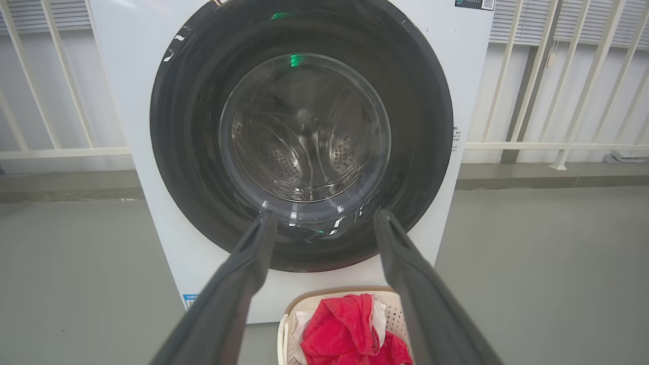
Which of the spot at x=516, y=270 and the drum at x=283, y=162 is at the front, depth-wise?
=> Pretty sure it's the drum at x=283, y=162.
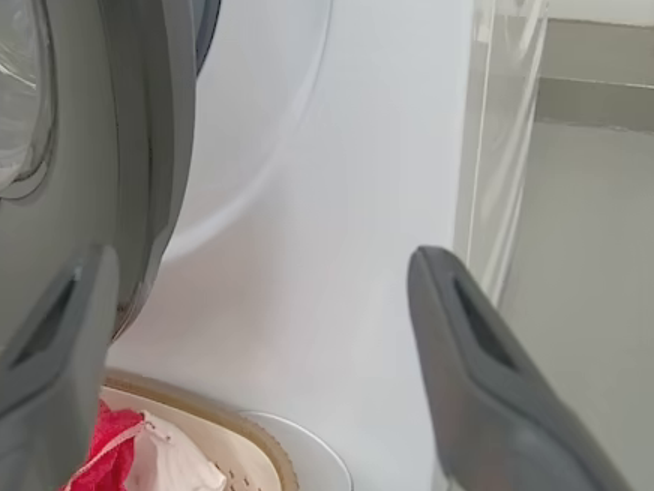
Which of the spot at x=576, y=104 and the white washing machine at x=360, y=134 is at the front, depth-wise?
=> Pretty sure it's the white washing machine at x=360, y=134.
